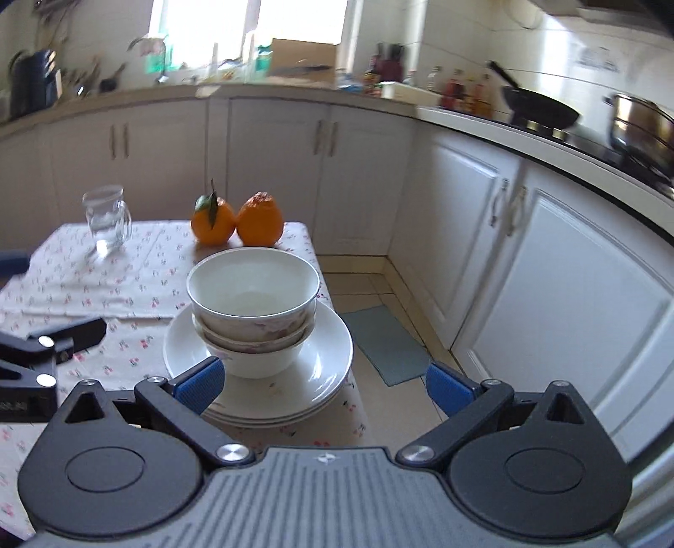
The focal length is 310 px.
What's the z-distance of the spot at pixel (201, 233) from the camera? Tell me briefly.

Depth: 48.5 cm.

farther from camera: the spot at pixel (123, 277) than the spot at pixel (259, 38)? Answer yes or no.

No

From the viewpoint of this shot, is the spot at pixel (222, 72) under 83 cm away? Answer yes or no.

No

